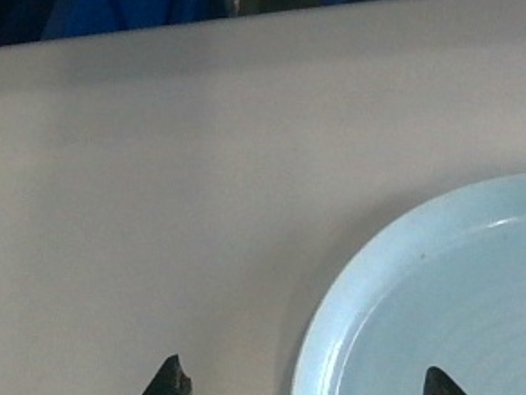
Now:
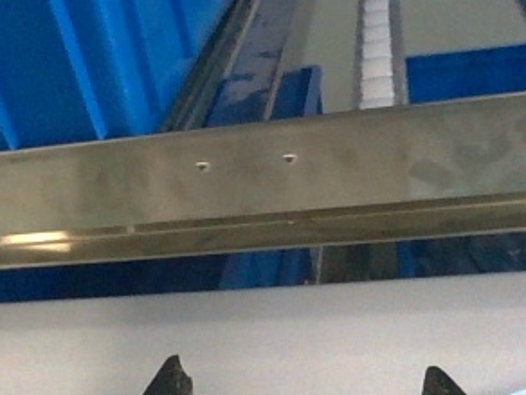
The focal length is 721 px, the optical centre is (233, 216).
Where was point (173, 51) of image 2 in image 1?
out of view
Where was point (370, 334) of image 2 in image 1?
[237, 103]
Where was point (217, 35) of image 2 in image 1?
out of view
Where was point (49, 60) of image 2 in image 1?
out of view
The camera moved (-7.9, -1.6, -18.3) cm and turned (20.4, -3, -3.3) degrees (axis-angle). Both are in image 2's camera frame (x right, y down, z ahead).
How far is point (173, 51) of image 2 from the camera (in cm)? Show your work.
In image 1: out of view, so can't triangulate
Depth by eye ≈ 53.2 cm
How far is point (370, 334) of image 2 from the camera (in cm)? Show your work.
In image 1: (237, 103)
Lens distortion: small
With the camera's turn undone = (237, 103) rotated by (-20.4, 3, 3.3) degrees = (274, 364)
Disparity in x = 274 - 370 = -96 px
Pixels from centre = 274 - 233 = 41 px
Depth = (focal length · move right - pixels from centre · move ahead) / disparity = (721 · (-7.9) - 41 · (-18.3)) / (-96) = (-5695.9 - (-750.3)) / (-96) = -4945.6 / (-96) = 51.5 cm
